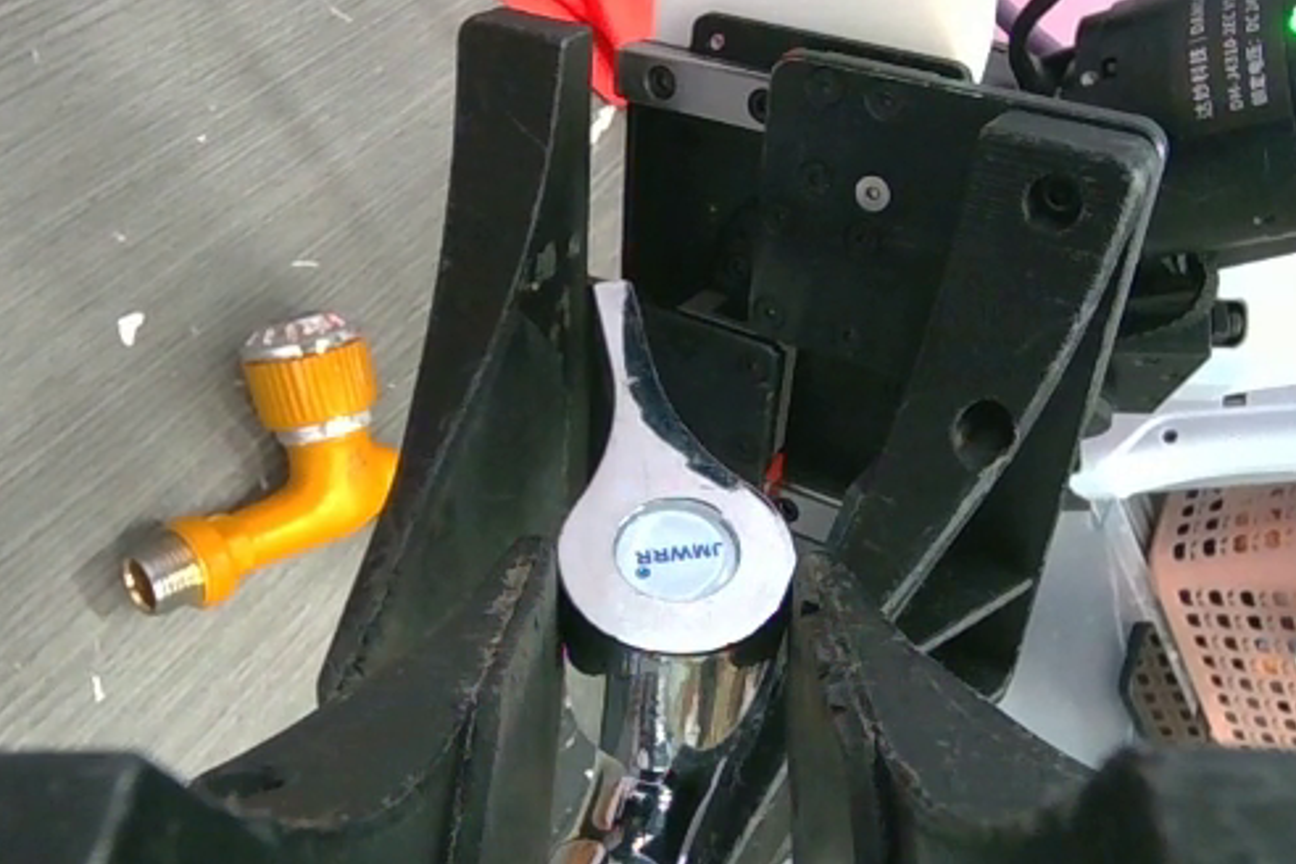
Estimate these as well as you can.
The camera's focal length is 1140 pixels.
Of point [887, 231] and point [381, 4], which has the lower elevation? point [381, 4]
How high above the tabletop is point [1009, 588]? about 257 millimetres
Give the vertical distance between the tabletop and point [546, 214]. about 206 millimetres
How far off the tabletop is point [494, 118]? about 201 millimetres
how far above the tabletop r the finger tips about 242 millimetres
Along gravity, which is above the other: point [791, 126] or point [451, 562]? point [791, 126]
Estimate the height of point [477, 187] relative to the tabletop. about 195 millimetres
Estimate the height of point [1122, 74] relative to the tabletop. about 267 millimetres
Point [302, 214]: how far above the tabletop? about 0 millimetres
